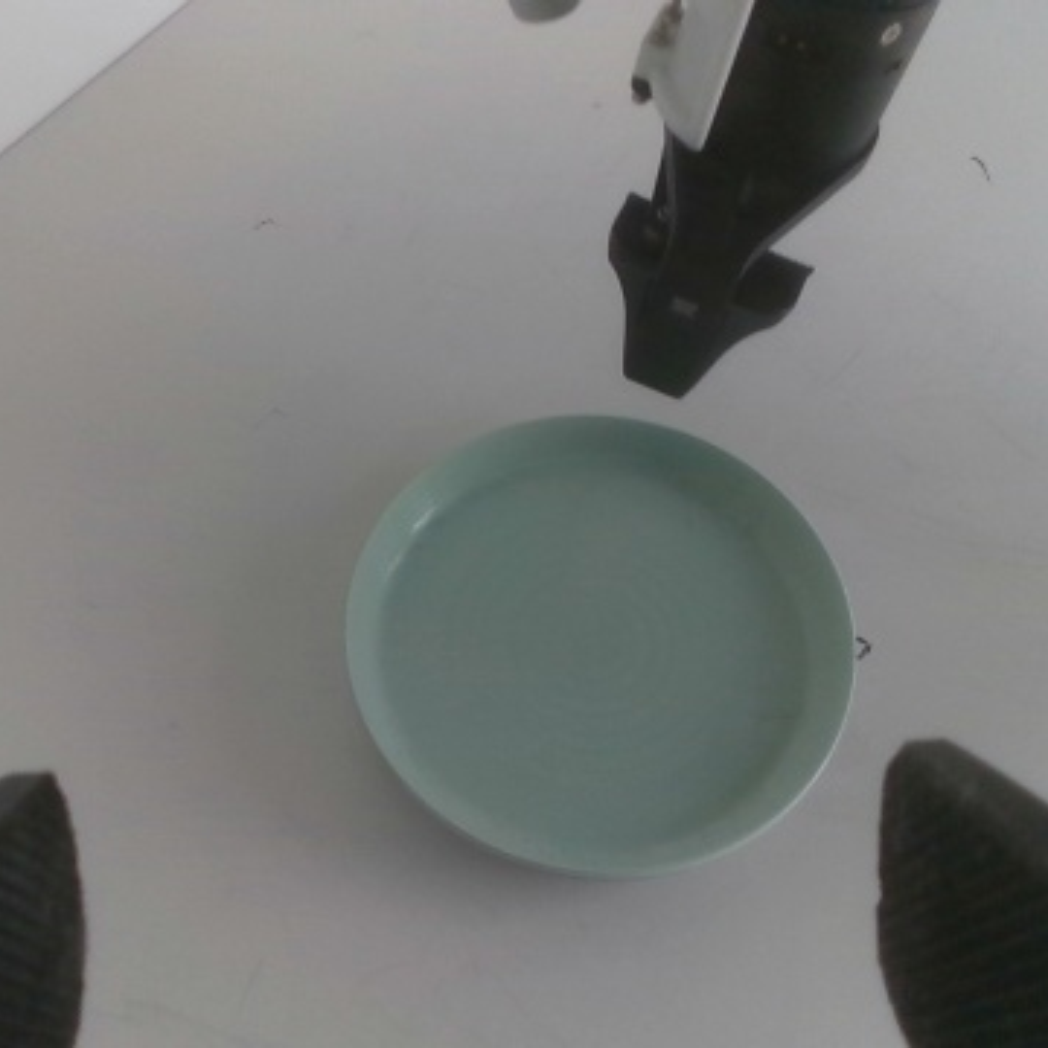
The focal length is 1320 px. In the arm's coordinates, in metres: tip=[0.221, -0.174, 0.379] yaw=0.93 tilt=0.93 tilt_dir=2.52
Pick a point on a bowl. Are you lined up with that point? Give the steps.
Bowl: pixel (606, 641)
Where the gripper would land if lowered vertically: below the image
Gap right in the image ≈ 0.045 m
Gap up in the image ≈ 0.198 m
Image right, in the arm's axes = (cos(yaw), sin(yaw)) = (cos(0.93), sin(0.93)) = (0.598, 0.802)
Image up, in the arm's axes = (-sin(yaw), cos(yaw)) = (-0.802, 0.598)
Move = gap right × image right + gap up × image up = 0.045 × (0.598, 0.802) + 0.198 × (-0.802, 0.598) = (-0.132, 0.154) m
New position = tip + move = (0.221, -0.174) + (-0.132, 0.154) = (0.089, -0.020) m
Distance to move = √((-0.132)² + 0.154²) = 0.203 m
Lined up (within 0.02 m)? 0.203 ≥ 0.02, so no
